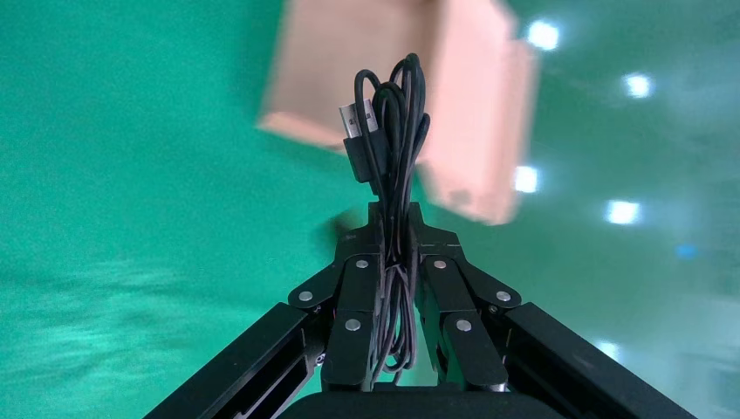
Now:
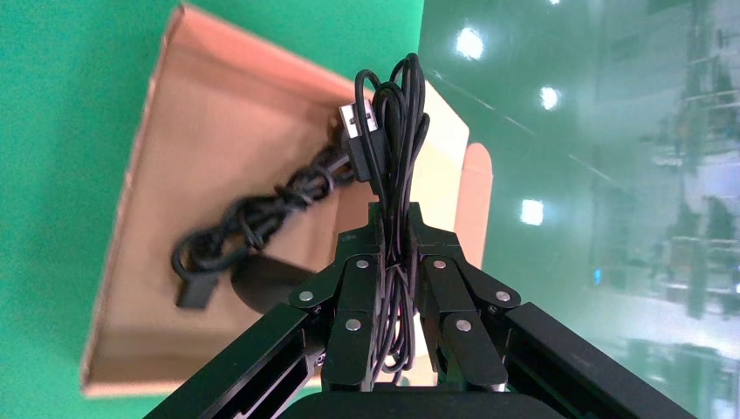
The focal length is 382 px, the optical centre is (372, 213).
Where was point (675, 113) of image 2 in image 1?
out of view
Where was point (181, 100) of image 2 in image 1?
out of view
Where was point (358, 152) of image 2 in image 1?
on the gripper
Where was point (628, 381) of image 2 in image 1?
on the gripper
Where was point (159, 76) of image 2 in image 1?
out of view
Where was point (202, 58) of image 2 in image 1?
out of view
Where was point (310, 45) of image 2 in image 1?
out of view
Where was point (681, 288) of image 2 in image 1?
out of view
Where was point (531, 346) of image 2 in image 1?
on the gripper
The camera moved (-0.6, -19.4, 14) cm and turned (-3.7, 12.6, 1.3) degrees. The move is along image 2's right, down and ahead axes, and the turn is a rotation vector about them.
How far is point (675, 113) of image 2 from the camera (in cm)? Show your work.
Same point in image 1: out of view, so can't triangulate
Depth ≈ 190.4 cm
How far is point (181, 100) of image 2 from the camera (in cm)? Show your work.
Same point in image 1: out of view, so can't triangulate
Depth ≈ 28.1 cm
